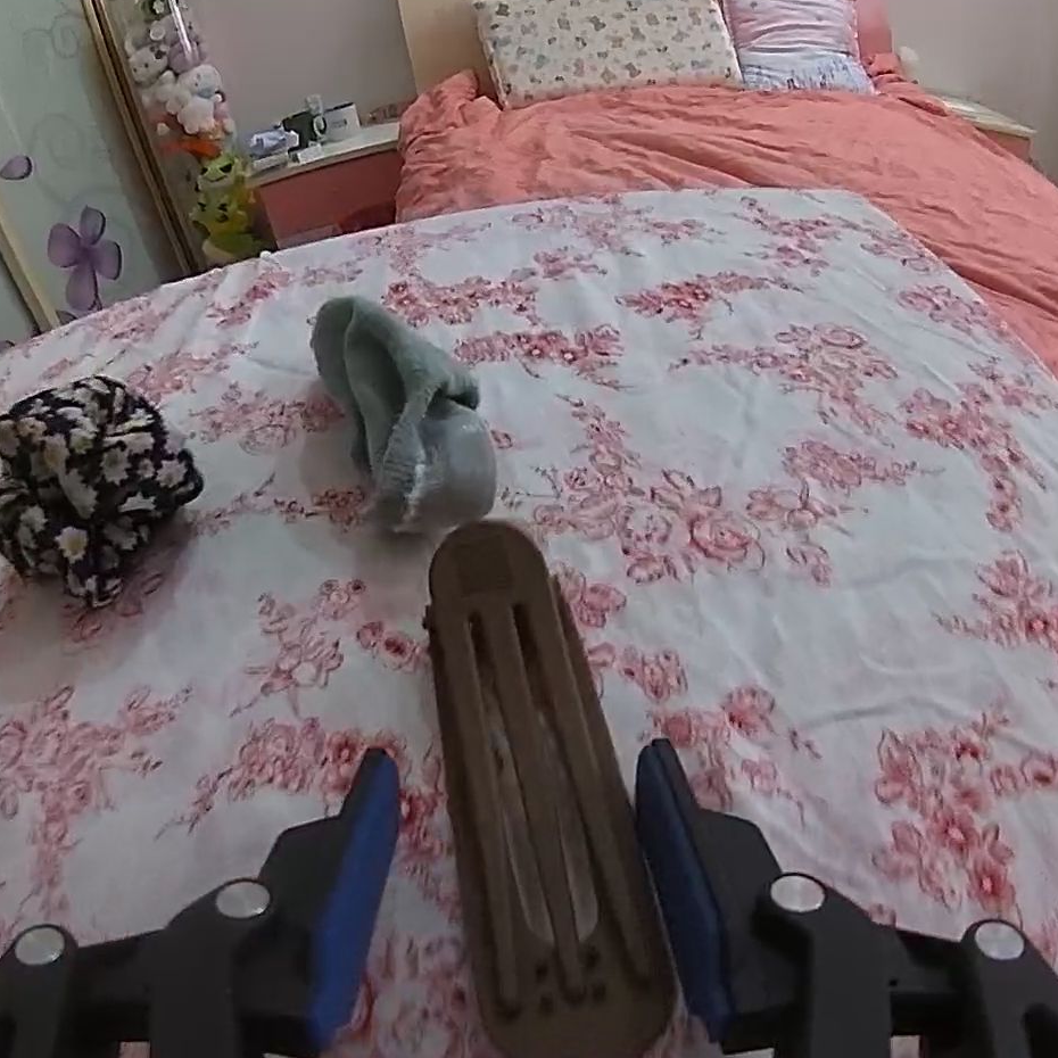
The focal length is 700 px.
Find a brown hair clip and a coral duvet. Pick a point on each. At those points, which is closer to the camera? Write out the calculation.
Brown hair clip: at (542, 825), depth ≈ 11.3 cm
Coral duvet: at (924, 187), depth ≈ 98.2 cm
Comparison: 11.3 < 98.2
Closer to the camera: brown hair clip
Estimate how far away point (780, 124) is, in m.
1.240
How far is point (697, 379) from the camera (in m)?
0.207
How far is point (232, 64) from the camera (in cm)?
152.6
